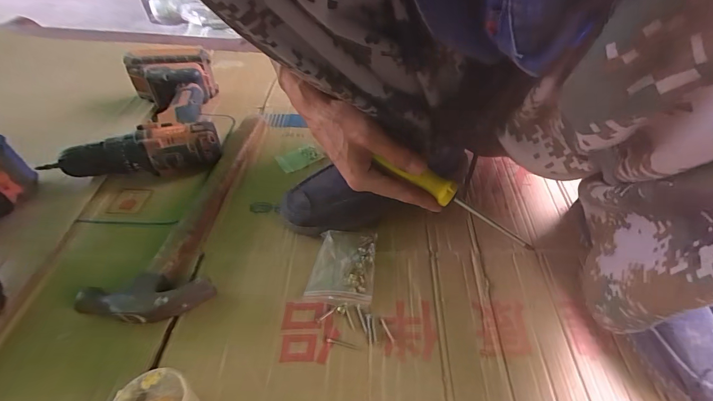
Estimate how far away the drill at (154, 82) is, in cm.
51.8
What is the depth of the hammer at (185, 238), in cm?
44.8
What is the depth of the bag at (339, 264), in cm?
39.6
